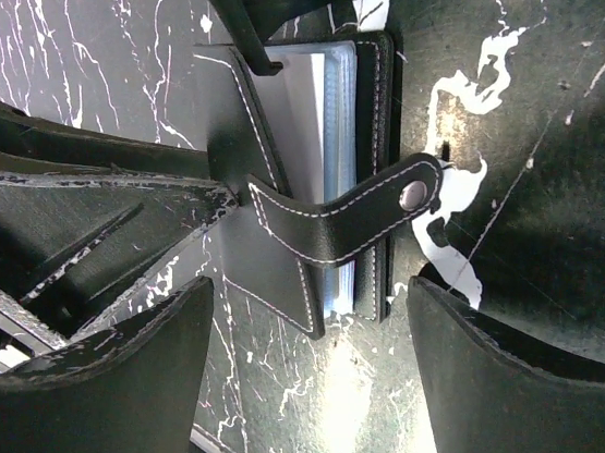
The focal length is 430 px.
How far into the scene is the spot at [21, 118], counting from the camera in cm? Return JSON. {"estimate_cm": 17.0}
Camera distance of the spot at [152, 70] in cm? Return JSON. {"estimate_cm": 21.4}
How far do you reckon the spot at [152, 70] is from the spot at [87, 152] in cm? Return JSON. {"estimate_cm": 6.3}
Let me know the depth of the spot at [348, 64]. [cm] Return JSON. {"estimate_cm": 12.9}
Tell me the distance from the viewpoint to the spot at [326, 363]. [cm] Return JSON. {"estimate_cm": 19.4}
